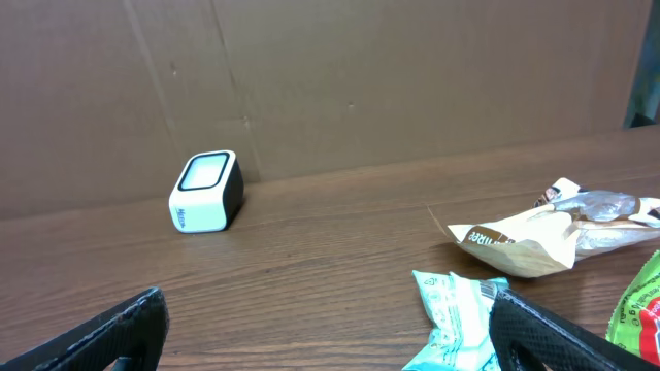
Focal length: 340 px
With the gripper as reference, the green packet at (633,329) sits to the right.
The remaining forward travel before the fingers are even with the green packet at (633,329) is 0.079 meters.
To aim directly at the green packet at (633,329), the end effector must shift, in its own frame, down.
